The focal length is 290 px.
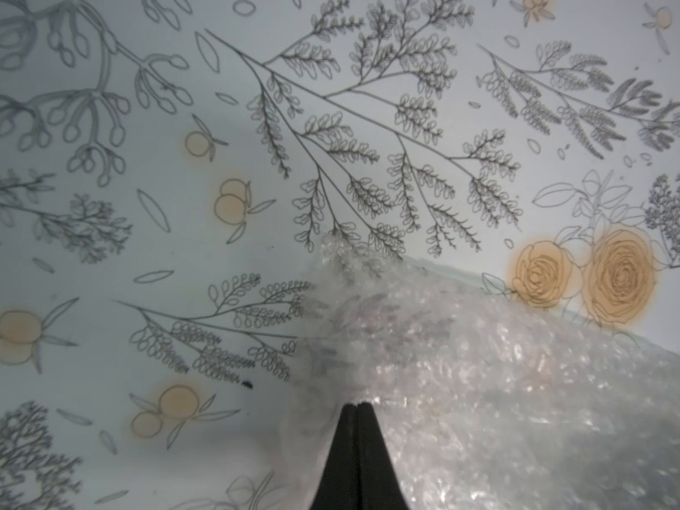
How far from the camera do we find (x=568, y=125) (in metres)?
0.110

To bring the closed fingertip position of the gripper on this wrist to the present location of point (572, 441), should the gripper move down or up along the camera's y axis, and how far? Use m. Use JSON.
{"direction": "down", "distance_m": 0.026}

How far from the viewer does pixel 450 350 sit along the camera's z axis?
107mm

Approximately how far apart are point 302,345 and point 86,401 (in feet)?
0.214

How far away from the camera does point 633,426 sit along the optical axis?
12.5 centimetres

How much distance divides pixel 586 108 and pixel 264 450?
0.173 m

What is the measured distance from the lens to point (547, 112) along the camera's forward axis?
0.108 m

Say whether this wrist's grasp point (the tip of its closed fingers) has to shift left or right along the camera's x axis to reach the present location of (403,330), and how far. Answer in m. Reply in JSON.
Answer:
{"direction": "right", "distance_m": 0.019}

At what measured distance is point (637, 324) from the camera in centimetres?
12.3

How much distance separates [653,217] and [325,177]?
0.146m

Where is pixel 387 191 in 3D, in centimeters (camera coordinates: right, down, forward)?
(1.7, -2.1, 10.0)

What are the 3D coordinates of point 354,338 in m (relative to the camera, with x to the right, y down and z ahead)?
(0.005, 0.028, 0.102)

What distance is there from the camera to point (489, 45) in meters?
0.102

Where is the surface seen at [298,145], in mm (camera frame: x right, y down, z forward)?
(-13, -33, 94)

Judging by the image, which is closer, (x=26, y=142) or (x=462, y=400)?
(x=26, y=142)

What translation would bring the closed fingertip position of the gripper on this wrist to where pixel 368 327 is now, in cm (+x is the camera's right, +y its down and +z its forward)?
(0.6, -2.6, 0.7)

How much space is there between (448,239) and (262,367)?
7.8 centimetres

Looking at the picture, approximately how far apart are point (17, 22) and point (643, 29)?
21.6 cm

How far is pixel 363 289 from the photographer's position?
0.101 m

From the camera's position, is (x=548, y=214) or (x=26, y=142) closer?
(x=26, y=142)

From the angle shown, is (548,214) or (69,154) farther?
(548,214)

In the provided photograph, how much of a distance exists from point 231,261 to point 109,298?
36mm

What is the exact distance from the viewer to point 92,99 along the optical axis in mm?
84

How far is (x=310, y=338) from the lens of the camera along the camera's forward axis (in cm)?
10.0

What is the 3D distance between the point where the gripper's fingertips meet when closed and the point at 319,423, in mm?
15
